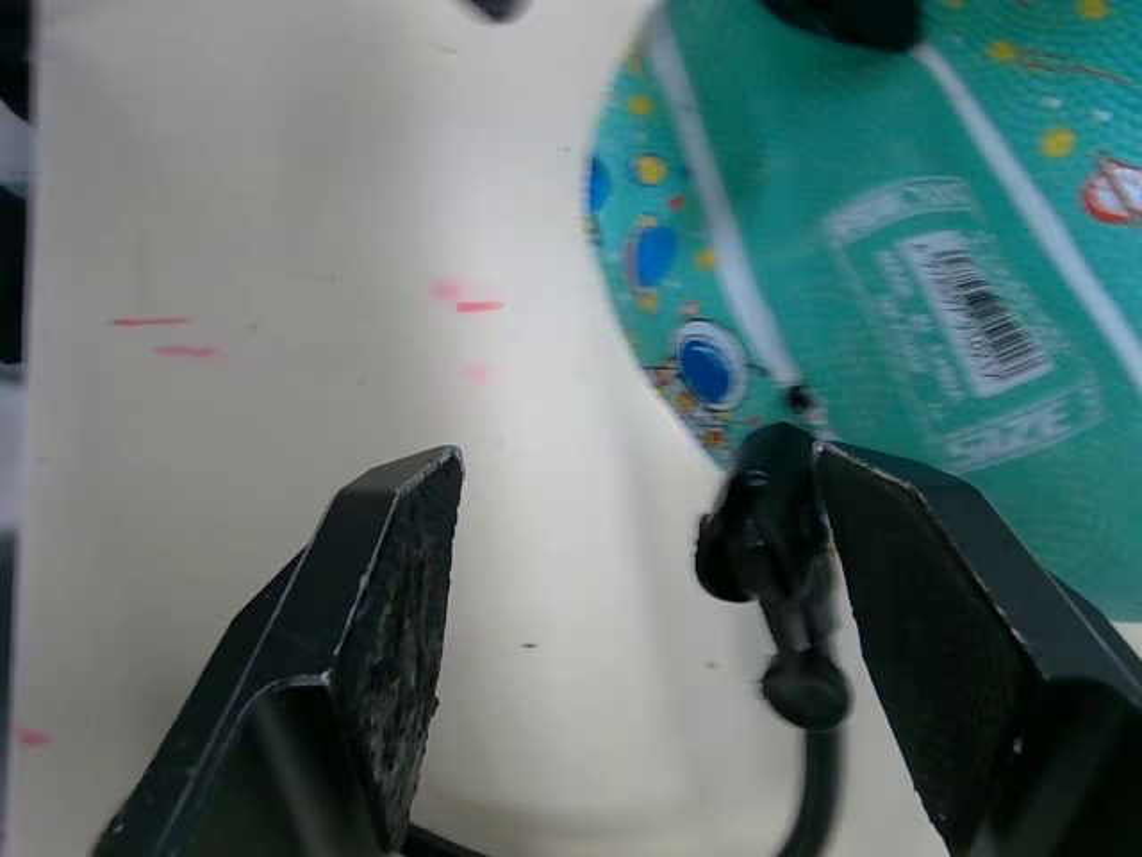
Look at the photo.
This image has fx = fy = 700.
Measure the white barcode sticker at [1001, 356] for me, longest side.
3.3cm.
What's the z-distance of the white barcode sticker at [1001, 356] from the camera?
12.6cm.
